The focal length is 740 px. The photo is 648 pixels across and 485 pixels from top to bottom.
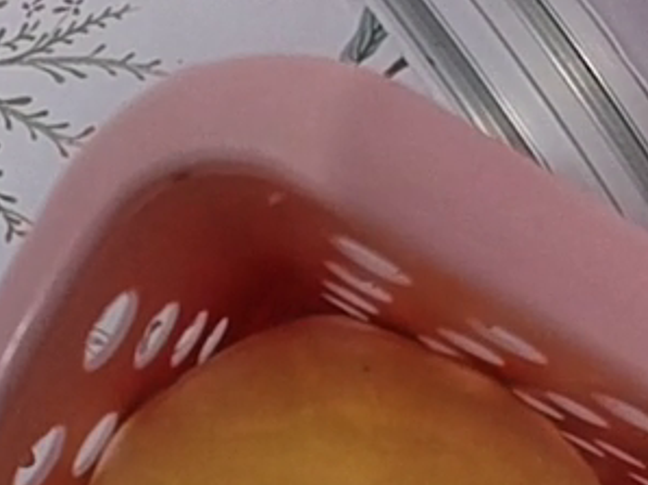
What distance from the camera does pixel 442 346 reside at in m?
0.08

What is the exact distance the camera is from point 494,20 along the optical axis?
152mm

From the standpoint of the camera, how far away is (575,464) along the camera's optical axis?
76mm

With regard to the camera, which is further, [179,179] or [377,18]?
[377,18]

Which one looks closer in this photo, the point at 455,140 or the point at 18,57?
the point at 455,140

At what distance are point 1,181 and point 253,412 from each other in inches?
3.71

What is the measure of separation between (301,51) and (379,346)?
0.08m

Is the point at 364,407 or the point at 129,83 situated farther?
the point at 129,83

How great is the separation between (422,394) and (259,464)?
0.02 m

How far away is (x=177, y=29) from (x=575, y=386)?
4.33 inches

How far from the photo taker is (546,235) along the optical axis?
0.180 feet

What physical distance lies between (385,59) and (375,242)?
0.09 metres

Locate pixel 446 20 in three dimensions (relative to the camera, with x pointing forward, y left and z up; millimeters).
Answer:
(149, -25, 47)

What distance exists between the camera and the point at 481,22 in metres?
0.15

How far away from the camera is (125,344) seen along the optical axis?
0.07m

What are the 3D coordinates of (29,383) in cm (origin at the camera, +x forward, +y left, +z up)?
(5.7, 2.4, -1.1)

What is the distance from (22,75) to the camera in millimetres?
143

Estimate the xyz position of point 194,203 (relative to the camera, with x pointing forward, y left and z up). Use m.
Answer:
(0.061, 0.011, 0.003)

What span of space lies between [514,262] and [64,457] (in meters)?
0.05

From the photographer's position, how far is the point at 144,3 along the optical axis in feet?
0.47

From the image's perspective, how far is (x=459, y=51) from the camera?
148 mm
